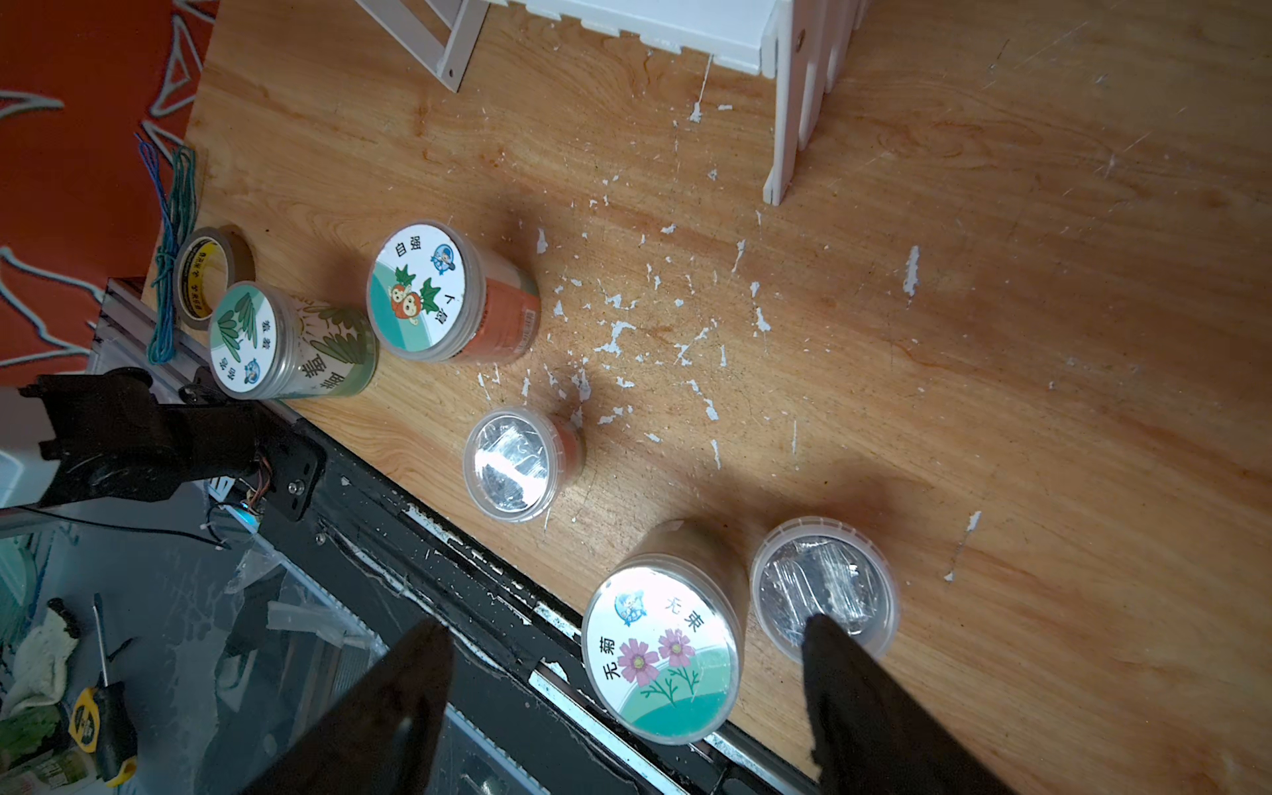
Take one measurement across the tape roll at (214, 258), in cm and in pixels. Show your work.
Physical size: about 10.2 cm
Edges: (176, 305), (240, 236)
Size in pixels = sqrt((240 - 176)^2 + (305 - 236)^2) = 94 px
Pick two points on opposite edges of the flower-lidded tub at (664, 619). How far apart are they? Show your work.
Physical size: about 8.3 cm
Edges: (583, 623), (743, 639)
Size in pixels = sqrt((743 - 583)^2 + (639 - 623)^2) = 161 px
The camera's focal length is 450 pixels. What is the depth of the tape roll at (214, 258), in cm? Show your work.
Distance = focal length * physical size / size in pixels = 450 * 10.2 / 94 = 48.8 cm
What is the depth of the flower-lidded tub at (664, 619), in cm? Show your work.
Distance = focal length * physical size / size in pixels = 450 * 8.3 / 161 = 23.2 cm
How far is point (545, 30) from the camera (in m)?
0.354
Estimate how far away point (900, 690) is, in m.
0.071
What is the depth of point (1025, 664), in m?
0.247
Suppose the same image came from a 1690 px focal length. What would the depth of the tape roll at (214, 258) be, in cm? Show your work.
Distance = focal length * physical size / size in pixels = 1690 * 10.2 / 94 = 183.4 cm
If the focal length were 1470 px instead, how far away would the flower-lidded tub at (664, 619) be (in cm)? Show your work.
Distance = focal length * physical size / size in pixels = 1470 * 8.3 / 161 = 75.8 cm
